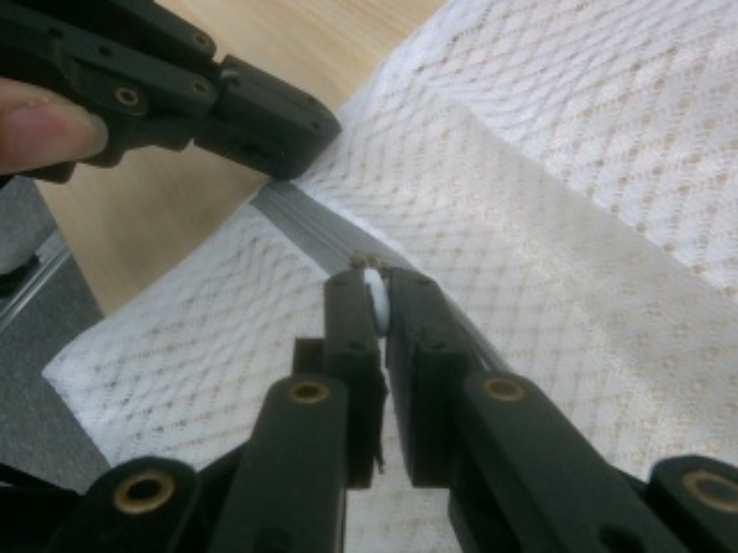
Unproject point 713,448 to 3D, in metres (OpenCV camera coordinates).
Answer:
(0.074, 0.037, 0.114)

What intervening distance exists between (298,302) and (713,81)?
0.124m

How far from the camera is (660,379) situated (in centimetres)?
12.0

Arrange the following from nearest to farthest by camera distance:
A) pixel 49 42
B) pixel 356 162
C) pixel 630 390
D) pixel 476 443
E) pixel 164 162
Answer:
pixel 476 443, pixel 49 42, pixel 630 390, pixel 356 162, pixel 164 162

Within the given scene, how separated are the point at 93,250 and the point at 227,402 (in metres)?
0.096

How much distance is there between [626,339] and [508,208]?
0.147 ft

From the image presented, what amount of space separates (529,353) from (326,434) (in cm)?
8.4

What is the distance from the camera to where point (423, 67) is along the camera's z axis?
164 mm

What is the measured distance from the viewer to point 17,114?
9.0 centimetres

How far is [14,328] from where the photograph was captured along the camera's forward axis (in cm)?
106.7

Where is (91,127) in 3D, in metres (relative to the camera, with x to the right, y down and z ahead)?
(-0.059, -0.032, 0.102)

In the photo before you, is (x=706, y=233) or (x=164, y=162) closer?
(x=706, y=233)

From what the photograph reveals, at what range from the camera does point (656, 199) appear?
13.1 cm

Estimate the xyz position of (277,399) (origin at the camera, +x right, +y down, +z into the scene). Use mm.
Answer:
(-12, 16, 66)

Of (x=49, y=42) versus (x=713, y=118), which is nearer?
(x=49, y=42)

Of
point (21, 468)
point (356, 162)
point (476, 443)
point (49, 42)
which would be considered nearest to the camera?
point (476, 443)

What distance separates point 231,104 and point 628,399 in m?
0.124

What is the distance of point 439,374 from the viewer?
7.3 centimetres

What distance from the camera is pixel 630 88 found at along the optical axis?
0.139m

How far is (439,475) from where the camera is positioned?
0.253ft

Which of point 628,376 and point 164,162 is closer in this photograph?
point 628,376

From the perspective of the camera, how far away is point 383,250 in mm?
150

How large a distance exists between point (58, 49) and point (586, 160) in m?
0.129
